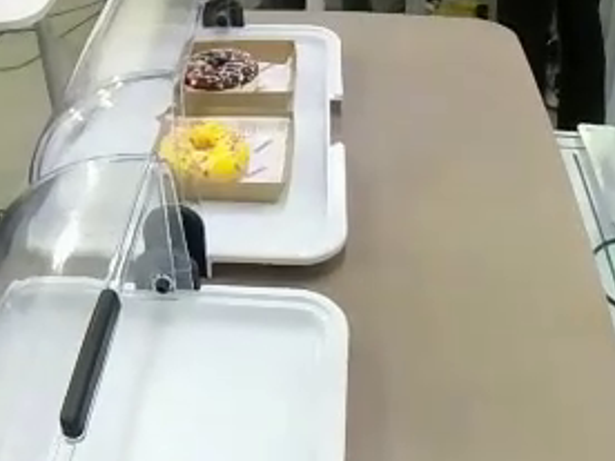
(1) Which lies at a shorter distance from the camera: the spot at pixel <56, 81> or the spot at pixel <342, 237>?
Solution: spot at pixel <342, 237>
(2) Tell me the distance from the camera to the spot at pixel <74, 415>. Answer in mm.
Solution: 367
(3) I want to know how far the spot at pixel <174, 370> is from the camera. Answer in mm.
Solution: 632
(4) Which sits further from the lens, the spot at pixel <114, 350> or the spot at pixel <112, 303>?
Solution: spot at pixel <114, 350>
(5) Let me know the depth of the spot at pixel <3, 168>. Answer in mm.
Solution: 2253
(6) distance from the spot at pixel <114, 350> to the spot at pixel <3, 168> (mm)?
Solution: 1786
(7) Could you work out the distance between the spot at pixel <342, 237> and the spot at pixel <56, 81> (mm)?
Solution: 1084
